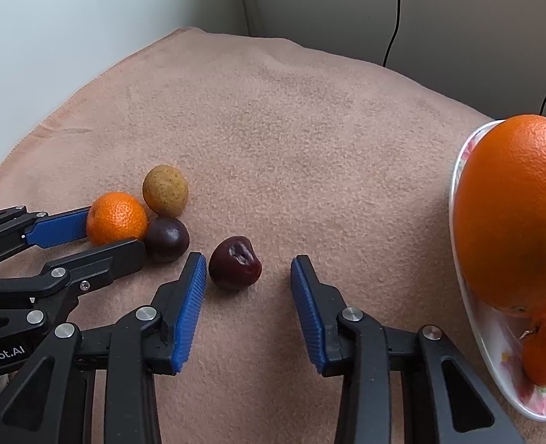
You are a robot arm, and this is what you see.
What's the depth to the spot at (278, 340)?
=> 114 mm
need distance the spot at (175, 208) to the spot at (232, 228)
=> 34 mm
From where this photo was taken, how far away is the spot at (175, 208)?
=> 145 mm
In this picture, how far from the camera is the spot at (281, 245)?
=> 137 mm
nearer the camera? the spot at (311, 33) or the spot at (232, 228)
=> the spot at (232, 228)
